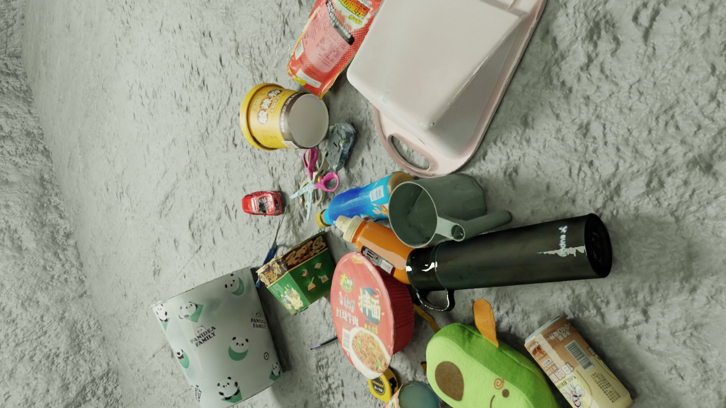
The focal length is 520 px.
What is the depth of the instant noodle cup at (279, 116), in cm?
89.6
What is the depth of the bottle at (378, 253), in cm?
76.1
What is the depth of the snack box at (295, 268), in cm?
95.2
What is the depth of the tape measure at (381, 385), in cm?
87.6
